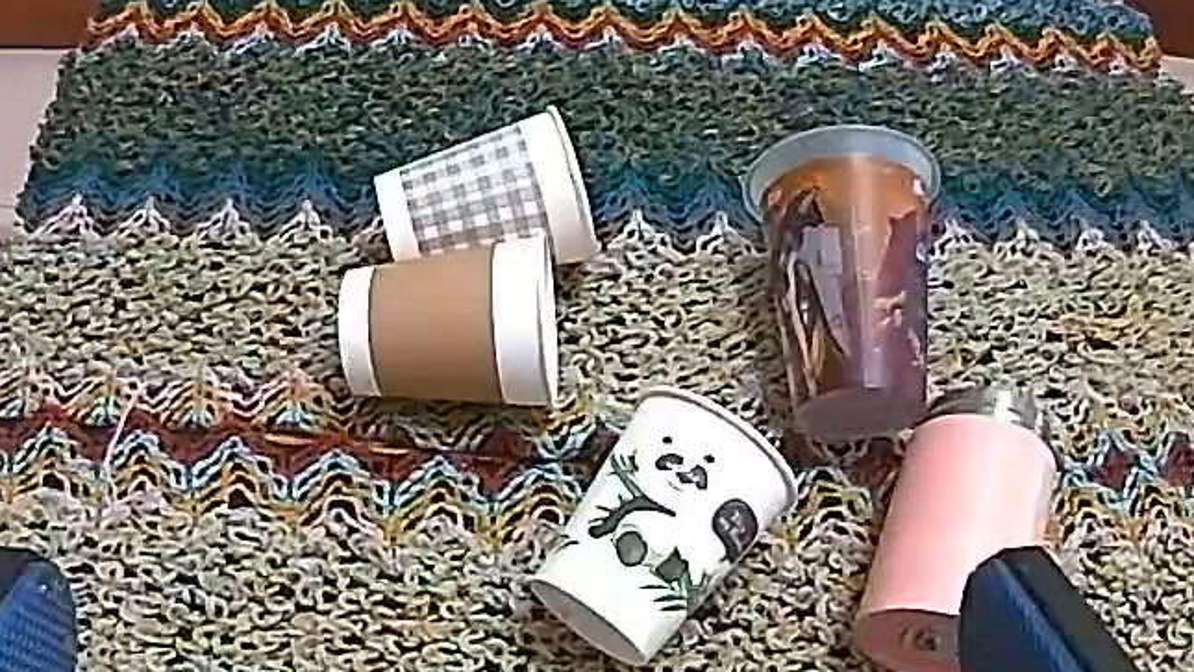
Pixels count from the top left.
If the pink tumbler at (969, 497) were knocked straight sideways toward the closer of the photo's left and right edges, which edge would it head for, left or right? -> Right
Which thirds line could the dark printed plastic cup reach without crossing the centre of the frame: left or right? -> Right
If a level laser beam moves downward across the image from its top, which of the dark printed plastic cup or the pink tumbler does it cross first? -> The dark printed plastic cup
